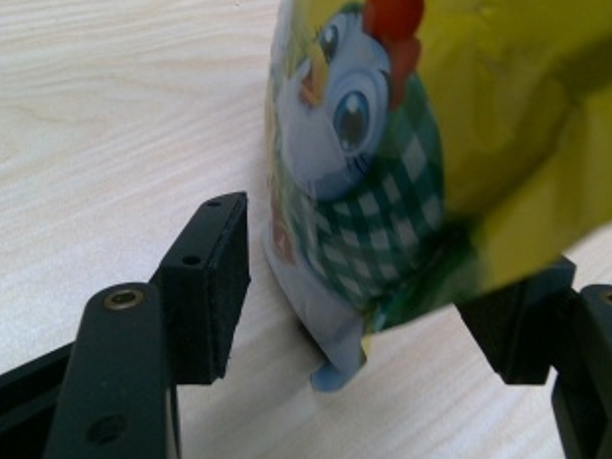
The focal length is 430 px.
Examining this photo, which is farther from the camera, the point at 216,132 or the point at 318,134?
the point at 216,132

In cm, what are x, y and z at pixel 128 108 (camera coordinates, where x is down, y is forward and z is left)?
(-4.7, 16.8, 6.9)

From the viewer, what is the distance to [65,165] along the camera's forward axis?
0.491 ft

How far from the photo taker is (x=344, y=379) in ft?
0.412

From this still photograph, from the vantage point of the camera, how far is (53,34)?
0.594 feet

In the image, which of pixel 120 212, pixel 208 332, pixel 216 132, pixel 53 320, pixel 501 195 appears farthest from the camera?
pixel 216 132

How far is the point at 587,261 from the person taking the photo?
0.172 metres

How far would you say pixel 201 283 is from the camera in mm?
76

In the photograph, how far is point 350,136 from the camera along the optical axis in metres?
0.070

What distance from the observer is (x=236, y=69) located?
19.1 centimetres

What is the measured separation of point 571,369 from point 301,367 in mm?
76

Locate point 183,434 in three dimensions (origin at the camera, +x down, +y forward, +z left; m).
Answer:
(0.055, 0.114, 0.033)

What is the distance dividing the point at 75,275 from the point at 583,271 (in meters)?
0.187

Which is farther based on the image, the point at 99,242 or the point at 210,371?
the point at 99,242

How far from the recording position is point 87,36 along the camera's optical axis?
7.25 inches

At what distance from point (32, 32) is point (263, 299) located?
151mm

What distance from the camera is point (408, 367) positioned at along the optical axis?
13.5 cm

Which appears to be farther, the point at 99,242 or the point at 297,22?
the point at 99,242

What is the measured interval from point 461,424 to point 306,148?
0.103 m

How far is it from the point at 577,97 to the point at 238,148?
0.139m

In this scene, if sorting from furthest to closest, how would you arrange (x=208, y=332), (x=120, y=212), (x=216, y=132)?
(x=216, y=132) > (x=120, y=212) > (x=208, y=332)

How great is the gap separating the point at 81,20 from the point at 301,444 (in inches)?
7.62

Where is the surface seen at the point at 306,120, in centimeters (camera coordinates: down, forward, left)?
(-1.9, 7.2, 0.0)
